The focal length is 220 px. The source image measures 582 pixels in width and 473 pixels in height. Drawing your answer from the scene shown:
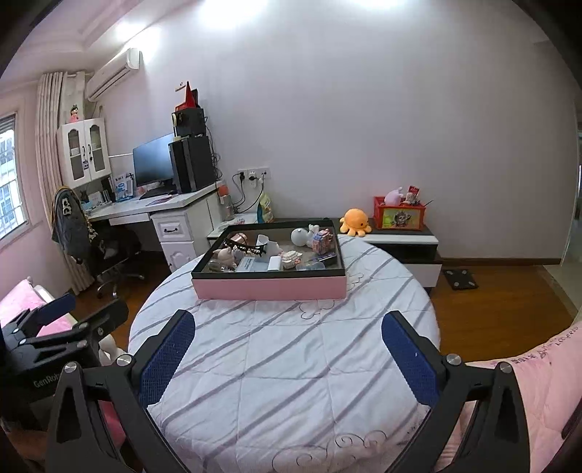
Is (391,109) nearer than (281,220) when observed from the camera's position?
Yes

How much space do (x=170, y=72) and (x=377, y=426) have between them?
227.2cm

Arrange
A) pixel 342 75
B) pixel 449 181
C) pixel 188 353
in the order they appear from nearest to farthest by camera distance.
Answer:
pixel 188 353, pixel 342 75, pixel 449 181

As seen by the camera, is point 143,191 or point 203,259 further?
point 143,191

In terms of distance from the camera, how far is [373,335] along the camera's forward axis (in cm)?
29.0

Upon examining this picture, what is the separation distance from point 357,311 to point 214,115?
165.7 centimetres

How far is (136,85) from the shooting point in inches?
52.29

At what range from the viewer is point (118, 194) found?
1.840m

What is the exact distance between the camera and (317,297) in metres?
0.380

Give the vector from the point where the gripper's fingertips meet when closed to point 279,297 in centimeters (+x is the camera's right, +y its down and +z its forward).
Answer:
(-1.4, 4.8, 25.9)

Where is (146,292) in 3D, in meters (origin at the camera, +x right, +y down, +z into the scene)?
(-1.198, 0.367, 1.623)

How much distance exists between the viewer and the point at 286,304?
380 mm

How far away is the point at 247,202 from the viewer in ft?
5.462

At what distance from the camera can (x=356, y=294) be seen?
378 mm

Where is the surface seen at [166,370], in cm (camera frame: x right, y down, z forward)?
(-5.0, 5.1, 7.4)

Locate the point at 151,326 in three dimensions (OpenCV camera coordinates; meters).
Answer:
(-0.244, 0.140, 0.334)

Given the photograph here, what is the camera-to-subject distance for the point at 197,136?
1291 mm

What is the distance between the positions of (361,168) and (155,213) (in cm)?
138.6

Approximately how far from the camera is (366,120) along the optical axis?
1236 millimetres

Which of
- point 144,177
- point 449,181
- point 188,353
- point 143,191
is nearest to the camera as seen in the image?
point 188,353

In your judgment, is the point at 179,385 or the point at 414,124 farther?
the point at 414,124

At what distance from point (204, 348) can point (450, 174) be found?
1757 millimetres

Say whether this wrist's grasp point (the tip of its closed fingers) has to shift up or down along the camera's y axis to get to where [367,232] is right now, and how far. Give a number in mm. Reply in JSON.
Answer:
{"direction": "up", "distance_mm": 138}

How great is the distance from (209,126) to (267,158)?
0.534m

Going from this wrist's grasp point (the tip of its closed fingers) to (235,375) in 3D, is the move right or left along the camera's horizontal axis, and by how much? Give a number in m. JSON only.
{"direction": "left", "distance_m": 0.067}

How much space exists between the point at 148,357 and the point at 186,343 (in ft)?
0.095

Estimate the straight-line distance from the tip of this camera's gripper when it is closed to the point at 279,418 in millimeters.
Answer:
165
